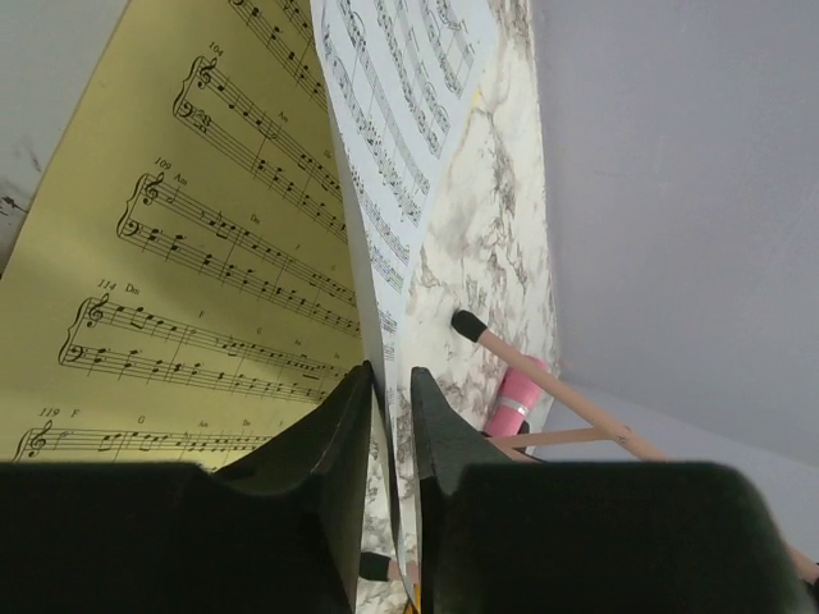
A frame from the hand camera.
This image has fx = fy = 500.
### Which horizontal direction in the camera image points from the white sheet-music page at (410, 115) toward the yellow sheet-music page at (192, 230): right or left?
left

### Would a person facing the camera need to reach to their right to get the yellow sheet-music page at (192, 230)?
yes

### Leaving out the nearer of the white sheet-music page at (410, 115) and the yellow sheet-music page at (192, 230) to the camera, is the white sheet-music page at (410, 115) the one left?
yes

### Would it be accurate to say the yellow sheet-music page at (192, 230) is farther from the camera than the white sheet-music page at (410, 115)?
no

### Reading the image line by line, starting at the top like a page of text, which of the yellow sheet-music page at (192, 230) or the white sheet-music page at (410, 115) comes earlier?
the white sheet-music page

